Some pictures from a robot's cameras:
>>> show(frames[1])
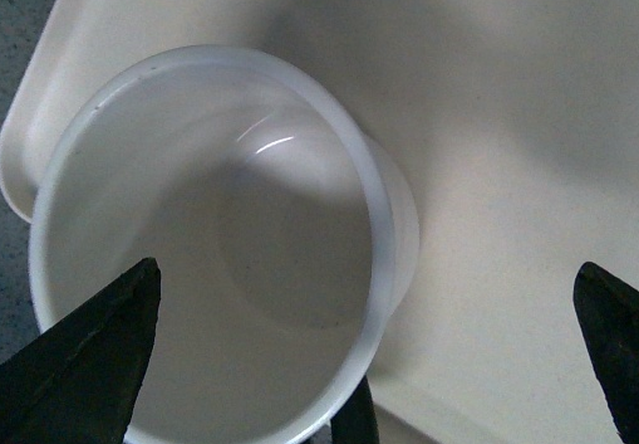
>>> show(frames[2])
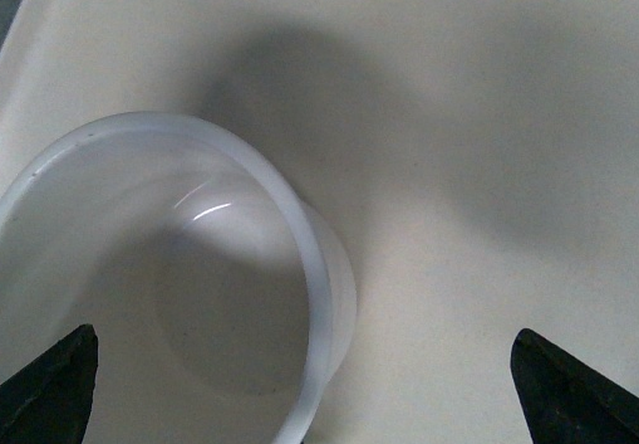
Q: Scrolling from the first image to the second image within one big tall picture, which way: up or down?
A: up
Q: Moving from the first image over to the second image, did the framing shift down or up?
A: up
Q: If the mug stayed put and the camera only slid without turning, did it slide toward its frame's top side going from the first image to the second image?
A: yes
